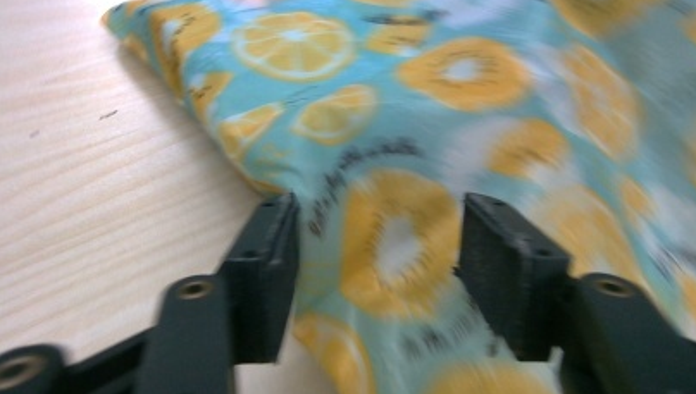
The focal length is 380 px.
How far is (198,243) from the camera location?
6.35 inches

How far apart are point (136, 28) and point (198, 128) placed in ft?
0.179

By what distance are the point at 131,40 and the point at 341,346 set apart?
0.185 m

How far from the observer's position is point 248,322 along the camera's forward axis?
0.236 feet

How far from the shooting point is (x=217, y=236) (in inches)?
6.45

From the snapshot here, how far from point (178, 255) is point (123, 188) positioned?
4.5 centimetres

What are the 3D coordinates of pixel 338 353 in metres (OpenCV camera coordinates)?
(-0.003, 0.043, 0.103)

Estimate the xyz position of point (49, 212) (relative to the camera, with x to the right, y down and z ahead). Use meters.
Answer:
(-0.129, 0.007, 0.161)

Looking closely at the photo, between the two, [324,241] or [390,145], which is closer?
[324,241]

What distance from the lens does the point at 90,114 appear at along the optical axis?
192 millimetres

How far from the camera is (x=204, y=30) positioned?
163mm

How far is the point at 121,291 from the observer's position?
0.483ft

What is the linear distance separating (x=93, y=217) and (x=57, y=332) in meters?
0.048

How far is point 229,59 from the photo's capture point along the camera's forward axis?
15.3 centimetres

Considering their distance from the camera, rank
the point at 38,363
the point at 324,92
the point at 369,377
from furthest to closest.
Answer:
the point at 324,92
the point at 369,377
the point at 38,363

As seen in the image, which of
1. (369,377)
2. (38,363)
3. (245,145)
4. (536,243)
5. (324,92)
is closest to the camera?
(38,363)

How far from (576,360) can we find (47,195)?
0.202 m

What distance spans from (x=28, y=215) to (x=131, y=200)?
0.132 feet

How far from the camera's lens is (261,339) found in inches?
2.84

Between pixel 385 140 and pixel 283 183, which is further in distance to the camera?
pixel 385 140

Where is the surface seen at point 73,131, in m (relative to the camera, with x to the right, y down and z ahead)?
(-0.136, -0.032, 0.185)

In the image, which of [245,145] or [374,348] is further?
[245,145]

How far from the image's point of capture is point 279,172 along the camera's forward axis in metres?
0.117
